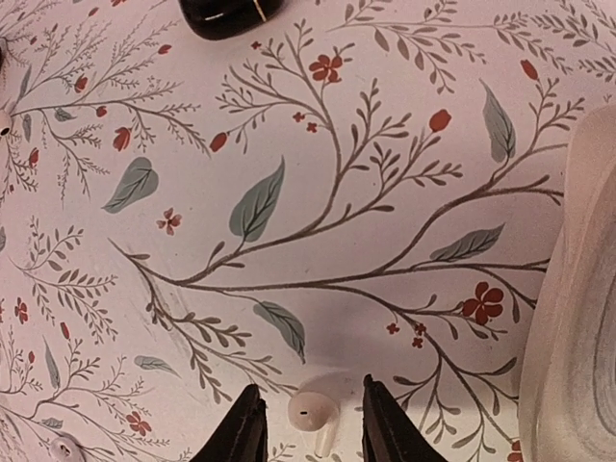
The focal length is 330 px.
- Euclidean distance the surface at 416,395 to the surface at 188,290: 97mm
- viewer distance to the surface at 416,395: 107mm
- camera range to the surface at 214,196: 122mm
